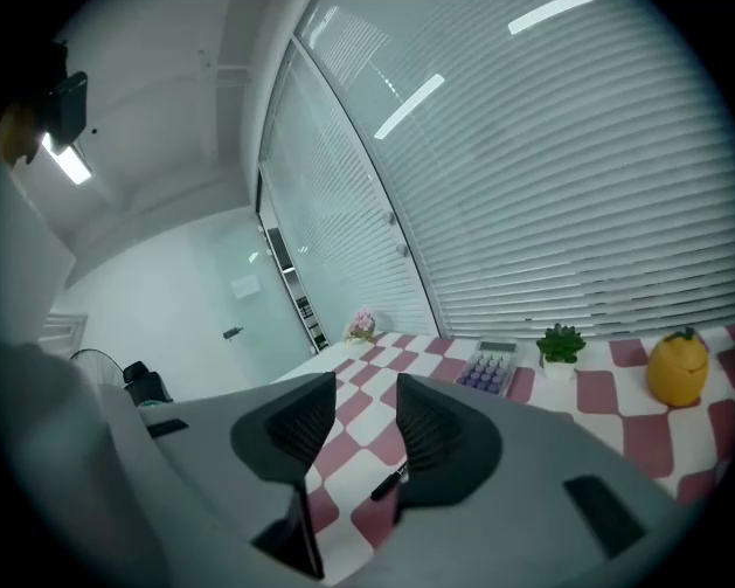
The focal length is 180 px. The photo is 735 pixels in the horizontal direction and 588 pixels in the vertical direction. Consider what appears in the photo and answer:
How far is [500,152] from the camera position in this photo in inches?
8.84

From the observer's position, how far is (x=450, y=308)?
0.457 metres

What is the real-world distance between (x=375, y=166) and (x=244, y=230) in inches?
84.40

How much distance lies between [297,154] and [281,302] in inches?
65.64

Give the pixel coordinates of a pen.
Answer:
(390,484)

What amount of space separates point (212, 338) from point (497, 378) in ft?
7.624

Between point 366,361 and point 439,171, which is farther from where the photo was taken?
point 366,361

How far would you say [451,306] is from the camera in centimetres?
45.4

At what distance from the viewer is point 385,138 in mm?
383

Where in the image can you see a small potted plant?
(561, 346)

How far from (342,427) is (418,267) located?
1.385 ft

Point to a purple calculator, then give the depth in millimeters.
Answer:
(491, 369), 254 millimeters

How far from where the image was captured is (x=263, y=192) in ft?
5.214

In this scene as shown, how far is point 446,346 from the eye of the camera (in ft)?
1.408

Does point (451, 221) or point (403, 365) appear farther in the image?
point (403, 365)

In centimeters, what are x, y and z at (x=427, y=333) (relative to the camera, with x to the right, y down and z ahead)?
(18.9, 12.7, 53.9)

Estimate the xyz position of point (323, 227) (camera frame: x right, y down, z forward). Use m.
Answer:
(-0.213, -0.319, 0.801)

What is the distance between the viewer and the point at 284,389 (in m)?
0.070

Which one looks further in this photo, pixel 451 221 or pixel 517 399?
pixel 451 221

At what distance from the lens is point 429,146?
12.52 inches
